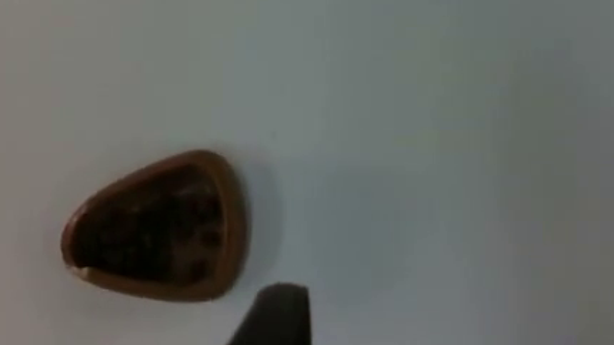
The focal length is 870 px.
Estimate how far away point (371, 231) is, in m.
0.440
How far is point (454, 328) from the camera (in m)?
0.418
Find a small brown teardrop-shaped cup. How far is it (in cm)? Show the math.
Pixel: (159, 234)
Endpoints: (64, 226), (246, 226)
Size in pixels = 246 - 64 = 182 px
Real size ≈ 9.4 cm
Distance = focal length * real size / size in pixels = 870 * 9.4 / 182 = 44.9 cm
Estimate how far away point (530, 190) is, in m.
0.436
